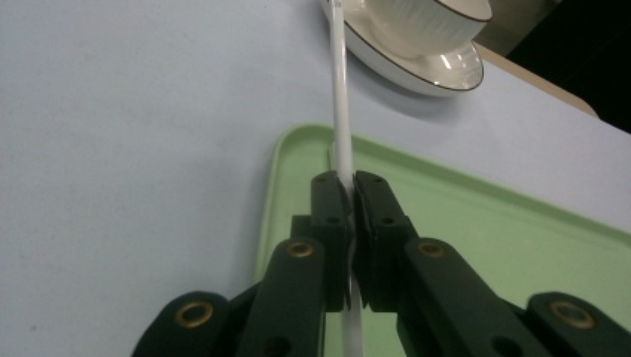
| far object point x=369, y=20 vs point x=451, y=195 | Point x=369, y=20. |
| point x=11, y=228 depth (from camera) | 12.1 cm. |
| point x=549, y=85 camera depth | 55.5 cm. |
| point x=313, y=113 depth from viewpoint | 22.5 cm. |
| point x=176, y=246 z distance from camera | 14.0 cm. |
